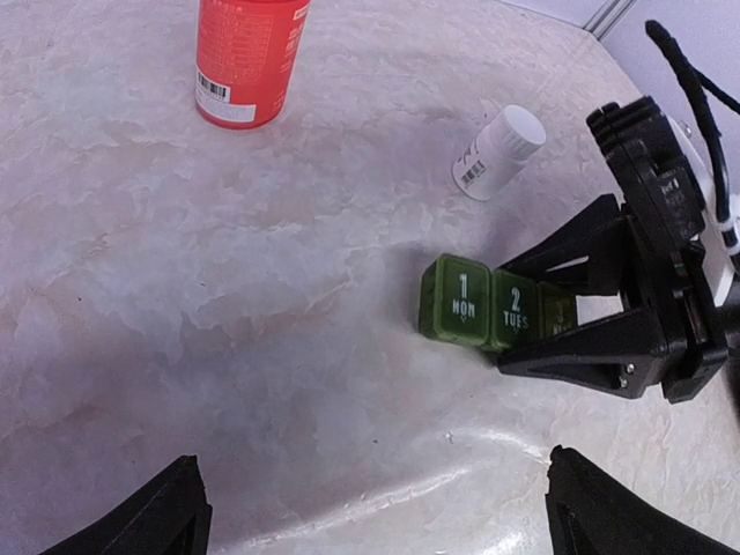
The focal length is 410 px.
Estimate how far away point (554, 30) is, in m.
0.453
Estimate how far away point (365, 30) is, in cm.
29.0
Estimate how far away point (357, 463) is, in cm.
16.1
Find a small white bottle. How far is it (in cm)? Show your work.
Pixel: (497, 150)
Endpoints: (478, 133), (518, 173)
Apparent size = sqrt((518 - 478)^2 + (173 - 133)^2) = 57 px
Real size: about 3.2 cm
Distance = focal length * real size / apparent size = 410 * 3.2 / 57 = 23.0 cm
